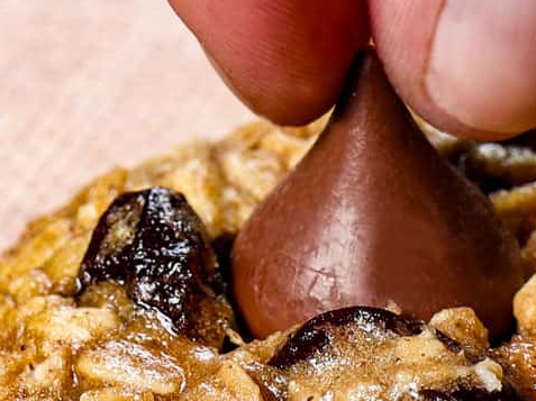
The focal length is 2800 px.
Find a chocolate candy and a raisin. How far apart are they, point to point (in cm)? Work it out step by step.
Chocolate candy: at (374, 226), depth ≈ 21.2 cm
Raisin: at (336, 324), depth ≈ 20.9 cm
Gap across the image ≈ 0.8 cm
Depth gap = 21.2 - 20.9 = 0.3 cm
Straight-line distance = sqrt(gap across the image^2 + depth gap^2) = sqrt(0.8^2 + 0.3^2) = 0.9 cm
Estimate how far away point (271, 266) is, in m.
0.216
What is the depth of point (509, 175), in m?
0.234
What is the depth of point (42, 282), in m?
0.226
